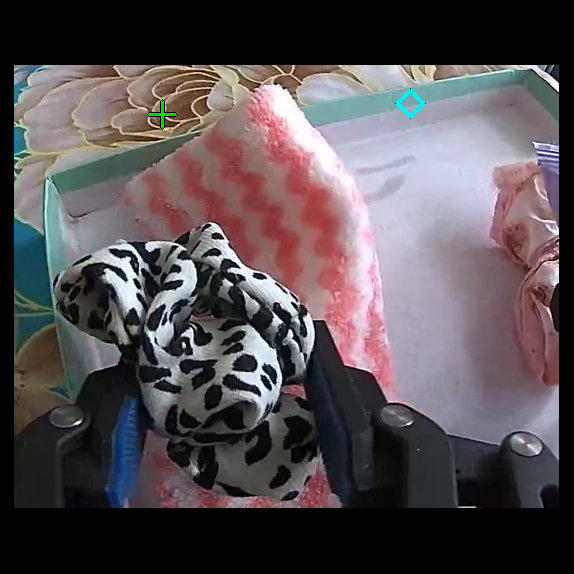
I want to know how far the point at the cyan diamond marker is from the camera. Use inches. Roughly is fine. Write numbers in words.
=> Eight inches
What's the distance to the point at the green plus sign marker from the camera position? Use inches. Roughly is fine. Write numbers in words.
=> Nine inches
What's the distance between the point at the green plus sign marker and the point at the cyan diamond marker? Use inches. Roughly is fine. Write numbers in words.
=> Five inches
